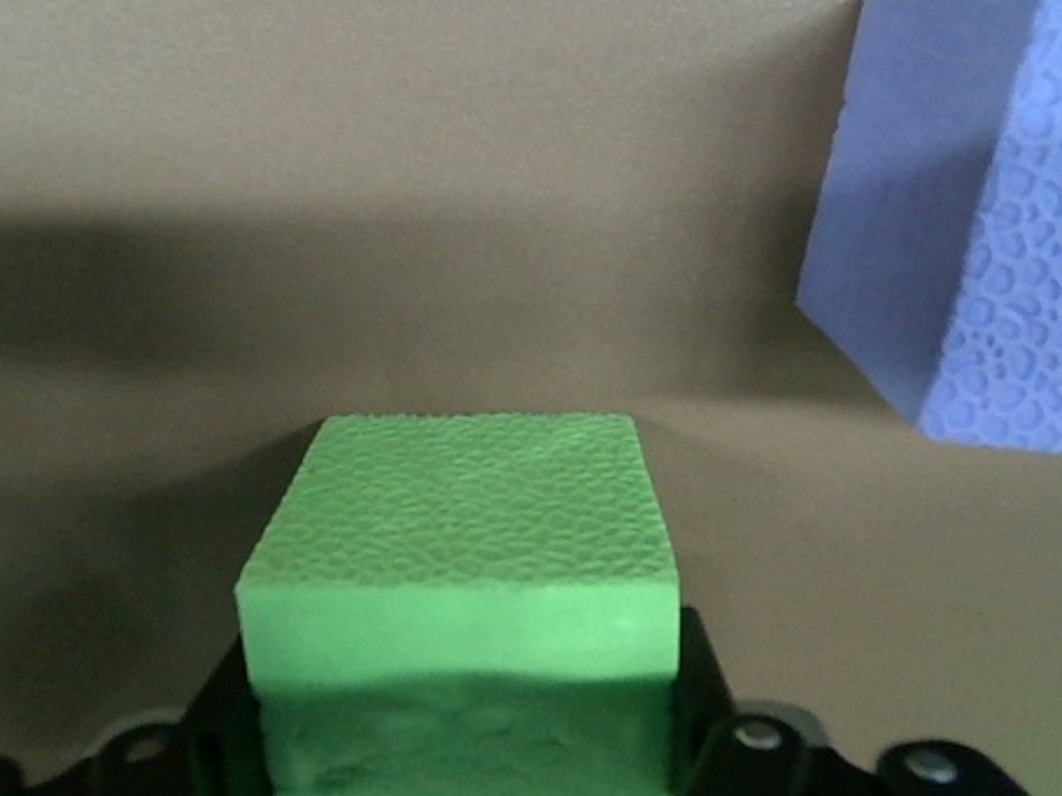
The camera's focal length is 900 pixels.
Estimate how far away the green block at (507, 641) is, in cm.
12.3
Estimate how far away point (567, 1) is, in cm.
15.4
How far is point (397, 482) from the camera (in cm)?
14.8
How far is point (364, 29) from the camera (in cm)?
15.5
